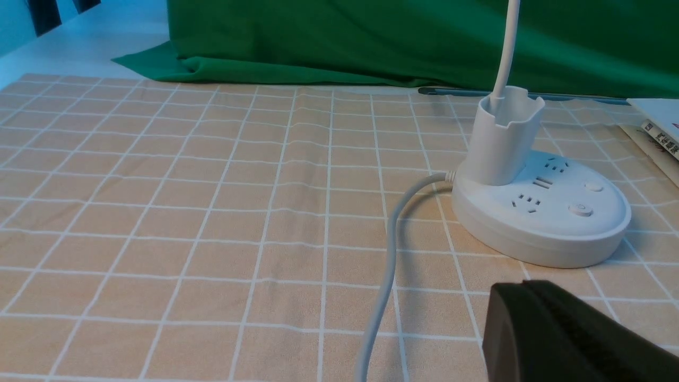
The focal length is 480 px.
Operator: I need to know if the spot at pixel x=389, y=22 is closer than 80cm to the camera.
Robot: yes
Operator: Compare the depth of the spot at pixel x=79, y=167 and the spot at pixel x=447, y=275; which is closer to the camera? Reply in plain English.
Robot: That would be the spot at pixel x=447, y=275.
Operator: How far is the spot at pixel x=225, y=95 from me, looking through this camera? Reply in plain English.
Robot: The camera is 57.5cm from the spot at pixel x=225, y=95.
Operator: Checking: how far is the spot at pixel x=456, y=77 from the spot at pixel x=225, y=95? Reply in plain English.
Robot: 29.1cm
